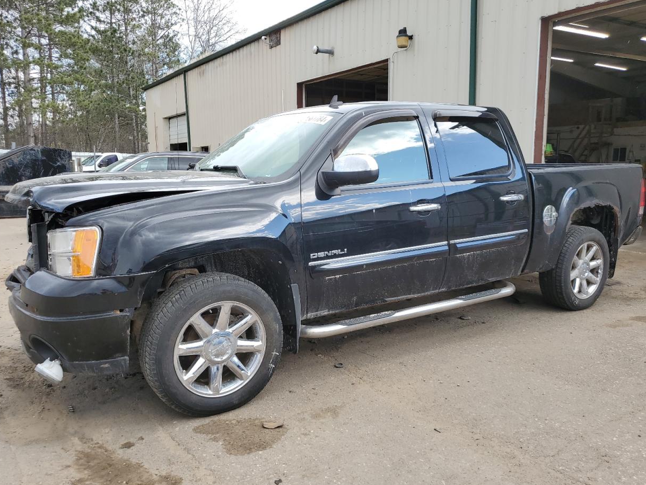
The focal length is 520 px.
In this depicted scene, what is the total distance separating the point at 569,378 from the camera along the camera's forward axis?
11.7 feet

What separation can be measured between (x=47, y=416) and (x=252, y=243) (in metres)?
1.61

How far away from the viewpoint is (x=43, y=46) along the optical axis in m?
30.5

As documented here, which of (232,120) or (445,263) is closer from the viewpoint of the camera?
(445,263)

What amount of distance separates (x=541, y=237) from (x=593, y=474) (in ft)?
8.22

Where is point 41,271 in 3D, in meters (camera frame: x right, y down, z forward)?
(-1.57, 0.16, 2.91)

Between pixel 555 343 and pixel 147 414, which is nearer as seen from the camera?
pixel 147 414

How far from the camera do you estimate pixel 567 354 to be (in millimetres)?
3998

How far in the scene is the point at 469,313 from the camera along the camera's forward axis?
513 cm

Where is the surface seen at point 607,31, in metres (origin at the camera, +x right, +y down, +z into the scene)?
(6.57, -4.87, 12.03)

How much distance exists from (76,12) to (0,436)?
32.2 m

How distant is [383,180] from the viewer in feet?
12.2

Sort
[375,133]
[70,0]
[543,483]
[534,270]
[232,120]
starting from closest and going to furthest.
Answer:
[543,483], [375,133], [534,270], [232,120], [70,0]

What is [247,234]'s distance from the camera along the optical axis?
10.0 ft

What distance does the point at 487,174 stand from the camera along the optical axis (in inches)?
168

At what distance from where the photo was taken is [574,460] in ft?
8.50

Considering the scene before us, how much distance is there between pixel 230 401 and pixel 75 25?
32602 mm

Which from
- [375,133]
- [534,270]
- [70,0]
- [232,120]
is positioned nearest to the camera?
[375,133]

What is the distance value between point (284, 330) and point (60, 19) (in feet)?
103

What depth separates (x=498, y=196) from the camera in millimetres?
4254

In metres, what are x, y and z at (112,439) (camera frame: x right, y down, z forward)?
(-1.16, 1.09, 2.87)

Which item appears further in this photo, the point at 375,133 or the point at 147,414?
the point at 375,133

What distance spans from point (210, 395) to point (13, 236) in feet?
31.0
